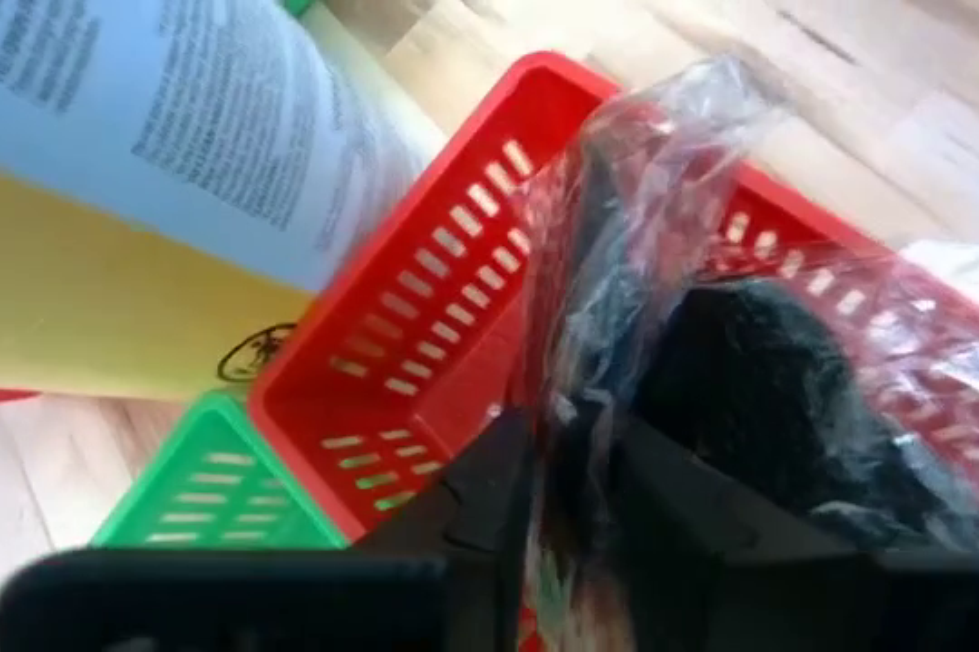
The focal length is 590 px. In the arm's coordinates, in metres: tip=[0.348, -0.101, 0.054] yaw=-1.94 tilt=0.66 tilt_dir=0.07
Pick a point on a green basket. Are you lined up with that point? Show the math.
Green basket: pixel (214, 497)
Where the gripper would land if lowered straight down: (616, 441)
Offset right in the image ≈ -0.108 m
Offset up in the image ≈ -0.016 m
Image right, in the arm's axes = (cos(yaw), sin(yaw)) = (cos(-1.94), sin(-1.94)) = (-0.361, -0.933)
Image up, in the arm's axes = (-sin(yaw), cos(yaw)) = (0.933, -0.361)
Move = offset right · image right + offset up · image up = -0.108 · (-0.361, -0.933) + (-0.016) · (0.933, -0.361) = (0.024, 0.107) m
Target = tip + move = (0.348, -0.101) + (0.024, 0.107) = (0.372, 0.006) m
Distance to move = √(0.024² + 0.107²) = 0.110 m
Lined up (within 0.02 m)? 0.110 ≥ 0.02, so no
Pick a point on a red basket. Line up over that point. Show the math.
Red basket: pixel (376, 395)
Where the gripper would land if lowered straight down: (616, 441)
Offset right in the image ≈ -0.064 m
Offset up in the image ≈ 0.013 m
Image right, in the arm's axes = (cos(yaw), sin(yaw)) = (cos(-1.94), sin(-1.94)) = (-0.361, -0.933)
Image up, in the arm's axes = (-sin(yaw), cos(yaw)) = (0.933, -0.361)
Move = offset right · image right + offset up · image up = -0.064 · (-0.361, -0.933) + 0.013 · (0.933, -0.361) = (0.035, 0.055) m
Target = tip + move = (0.348, -0.101) + (0.035, 0.055) = (0.383, -0.046) m
Distance to move = √(0.035² + 0.055²) = 0.065 m
Already lined up (within 0.02 m)? 0.065 ≥ 0.02, so no
